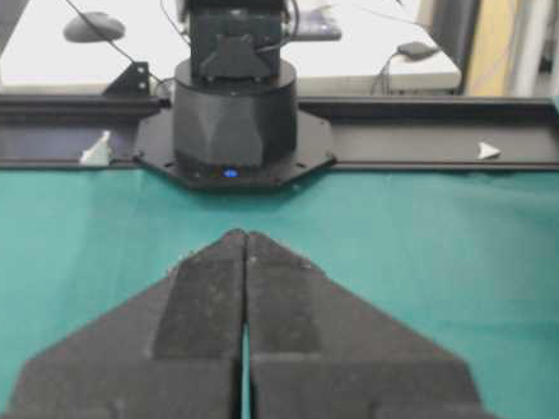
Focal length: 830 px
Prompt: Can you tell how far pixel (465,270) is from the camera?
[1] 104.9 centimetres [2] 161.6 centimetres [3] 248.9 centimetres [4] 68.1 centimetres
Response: 4

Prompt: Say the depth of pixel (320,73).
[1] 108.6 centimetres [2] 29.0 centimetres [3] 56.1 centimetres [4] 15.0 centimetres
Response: 1

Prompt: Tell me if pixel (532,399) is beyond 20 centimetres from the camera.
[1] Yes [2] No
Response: 1

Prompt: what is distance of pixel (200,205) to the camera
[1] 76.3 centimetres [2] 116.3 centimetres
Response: 1

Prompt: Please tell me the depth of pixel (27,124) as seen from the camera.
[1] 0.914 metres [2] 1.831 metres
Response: 1

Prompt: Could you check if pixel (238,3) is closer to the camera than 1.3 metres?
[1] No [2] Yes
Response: 2

